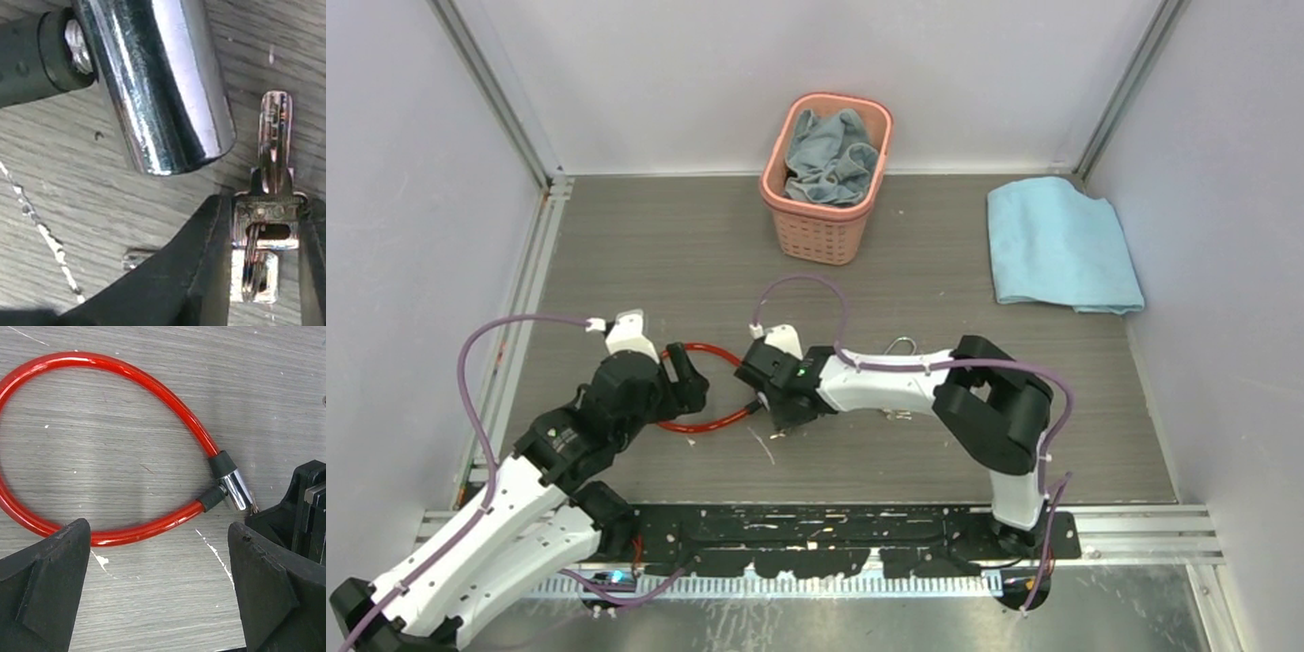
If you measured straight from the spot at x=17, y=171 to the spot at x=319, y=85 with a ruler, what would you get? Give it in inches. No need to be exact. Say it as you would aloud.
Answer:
Three inches.
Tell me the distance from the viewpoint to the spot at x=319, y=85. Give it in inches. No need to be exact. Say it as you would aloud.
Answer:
Five inches.
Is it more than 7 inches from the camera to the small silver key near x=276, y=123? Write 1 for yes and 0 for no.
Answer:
0
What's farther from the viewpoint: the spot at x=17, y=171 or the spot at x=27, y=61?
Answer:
The spot at x=17, y=171.
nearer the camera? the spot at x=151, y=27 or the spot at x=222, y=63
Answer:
The spot at x=151, y=27.
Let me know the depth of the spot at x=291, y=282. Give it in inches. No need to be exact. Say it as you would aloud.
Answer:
Six inches.
